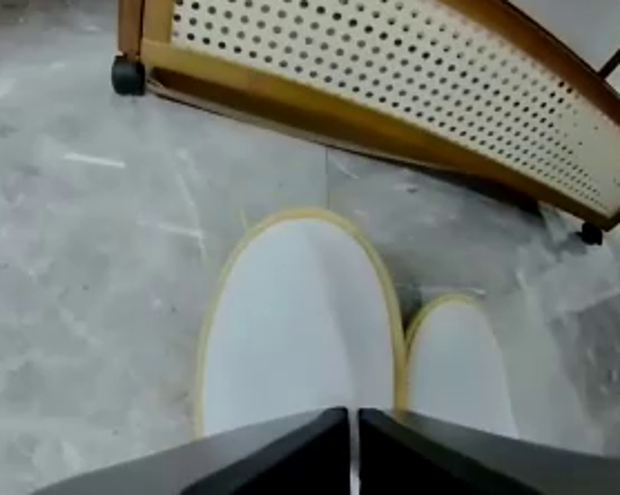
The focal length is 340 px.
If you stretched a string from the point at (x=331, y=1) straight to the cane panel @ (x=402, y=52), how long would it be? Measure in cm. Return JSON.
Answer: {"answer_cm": 7.0}
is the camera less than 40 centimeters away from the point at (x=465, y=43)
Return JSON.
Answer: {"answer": true}
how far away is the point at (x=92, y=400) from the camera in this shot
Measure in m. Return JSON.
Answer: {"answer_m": 0.164}
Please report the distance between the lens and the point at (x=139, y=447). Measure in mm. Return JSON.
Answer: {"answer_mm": 159}
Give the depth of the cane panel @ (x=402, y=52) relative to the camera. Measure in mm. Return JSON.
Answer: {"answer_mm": 243}
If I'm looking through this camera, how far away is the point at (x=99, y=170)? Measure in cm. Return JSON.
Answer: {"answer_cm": 24.2}
